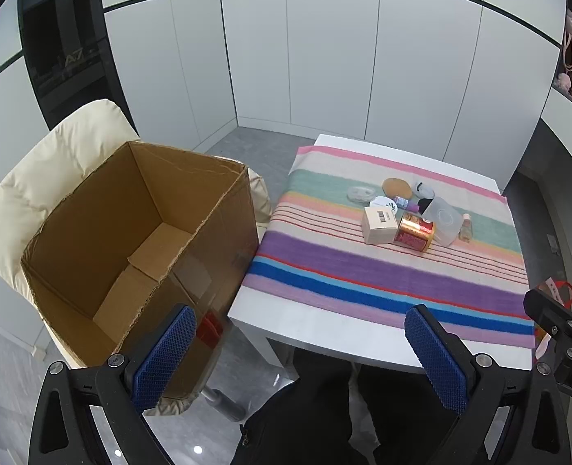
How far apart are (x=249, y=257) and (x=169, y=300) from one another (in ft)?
0.59

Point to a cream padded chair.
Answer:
[52, 151]

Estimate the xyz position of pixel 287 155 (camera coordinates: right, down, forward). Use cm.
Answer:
(0.8, -43.0, 136.0)

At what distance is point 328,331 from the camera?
0.32 meters

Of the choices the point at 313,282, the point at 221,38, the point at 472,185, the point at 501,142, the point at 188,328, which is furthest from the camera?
the point at 221,38

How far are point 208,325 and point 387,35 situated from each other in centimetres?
130.1

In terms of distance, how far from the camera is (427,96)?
0.96m

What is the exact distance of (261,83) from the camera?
1.38m

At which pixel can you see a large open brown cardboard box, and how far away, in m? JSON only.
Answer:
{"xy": [138, 220], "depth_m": 0.443}

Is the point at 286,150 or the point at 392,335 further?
the point at 286,150

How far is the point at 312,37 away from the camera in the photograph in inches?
40.03

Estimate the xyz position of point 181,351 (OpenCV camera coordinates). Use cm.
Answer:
(-4.4, 4.9, 9.0)

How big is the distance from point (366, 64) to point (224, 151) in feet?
3.10

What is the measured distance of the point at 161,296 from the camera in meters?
0.20

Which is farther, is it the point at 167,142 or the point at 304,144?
the point at 304,144

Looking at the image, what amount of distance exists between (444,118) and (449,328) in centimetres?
114.2

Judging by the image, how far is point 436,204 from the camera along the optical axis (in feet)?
1.44

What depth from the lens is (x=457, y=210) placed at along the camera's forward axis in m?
0.44

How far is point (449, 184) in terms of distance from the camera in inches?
19.45
